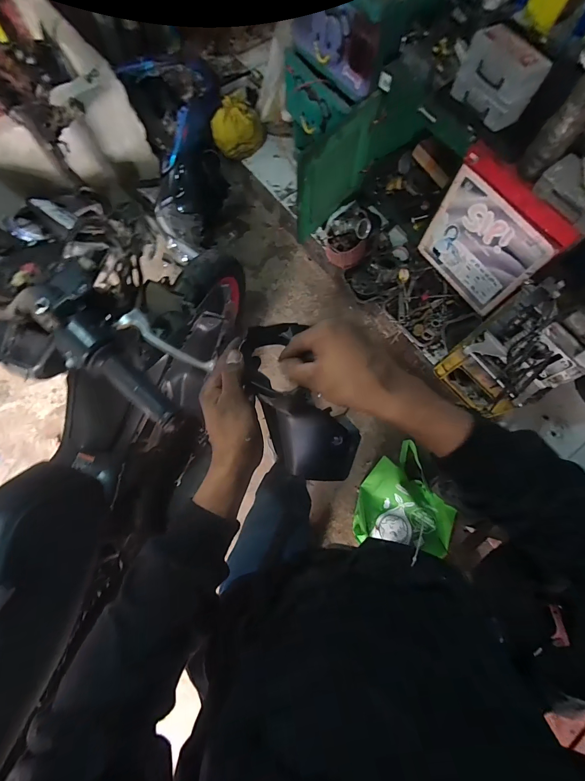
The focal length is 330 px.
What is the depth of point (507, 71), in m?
0.834
